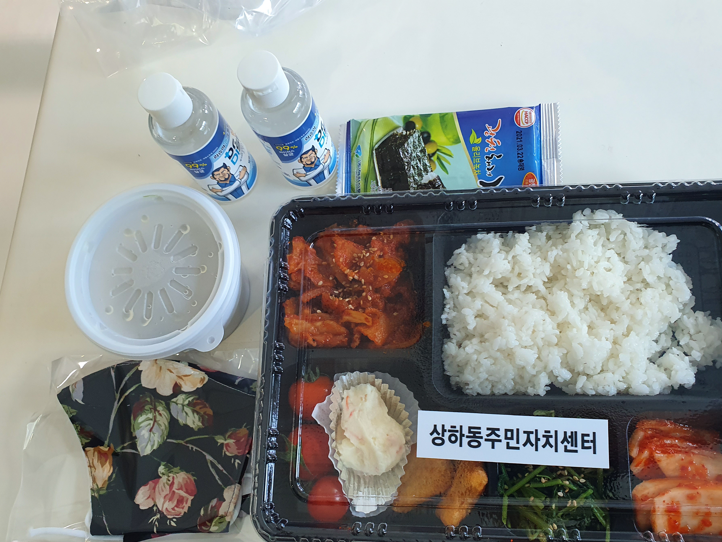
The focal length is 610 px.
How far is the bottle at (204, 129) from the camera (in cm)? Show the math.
Endpoints: (150, 75), (241, 197)
Actual size ≈ 9.3 cm
Size in pixels = sqrt((241 - 150)^2 + (197 - 75)^2) = 152 px
Depth = focal length * actual size / size in pixels = 610 * 9.3 / 152 = 37.3 cm
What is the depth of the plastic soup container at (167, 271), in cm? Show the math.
Endpoints: (64, 276), (247, 276)
Actual size ≈ 11.5 cm
Size in pixels = 247 - 64 = 183 px
Depth = focal length * actual size / size in pixels = 610 * 11.5 / 183 = 38.3 cm
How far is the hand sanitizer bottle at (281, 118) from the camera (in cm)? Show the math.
Endpoints: (250, 53), (317, 186)
Actual size ≈ 9.0 cm
Size in pixels = sqrt((317 - 250)^2 + (186 - 53)^2) = 149 px
Depth = focal length * actual size / size in pixels = 610 * 9.0 / 149 = 36.8 cm
